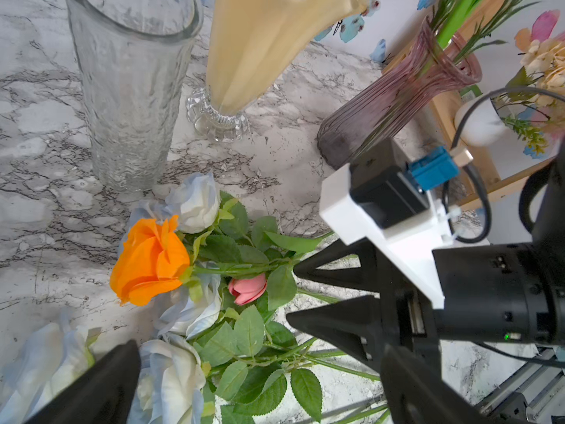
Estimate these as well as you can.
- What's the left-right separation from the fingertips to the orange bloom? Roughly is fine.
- left 7 cm
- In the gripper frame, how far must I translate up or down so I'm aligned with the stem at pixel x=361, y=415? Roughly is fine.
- down 26 cm
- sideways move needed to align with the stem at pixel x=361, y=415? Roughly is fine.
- right 12 cm
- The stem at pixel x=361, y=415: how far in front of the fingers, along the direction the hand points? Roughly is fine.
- approx. 11 cm
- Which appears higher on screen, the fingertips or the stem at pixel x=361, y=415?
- the fingertips
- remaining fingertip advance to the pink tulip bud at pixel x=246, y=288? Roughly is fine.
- approx. 12 cm
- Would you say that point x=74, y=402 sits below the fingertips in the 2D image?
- yes
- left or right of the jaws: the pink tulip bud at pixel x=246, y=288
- left
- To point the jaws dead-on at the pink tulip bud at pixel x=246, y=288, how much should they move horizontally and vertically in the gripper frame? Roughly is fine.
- left 1 cm, then down 8 cm
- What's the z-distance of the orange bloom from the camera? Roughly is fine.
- approx. 17 cm
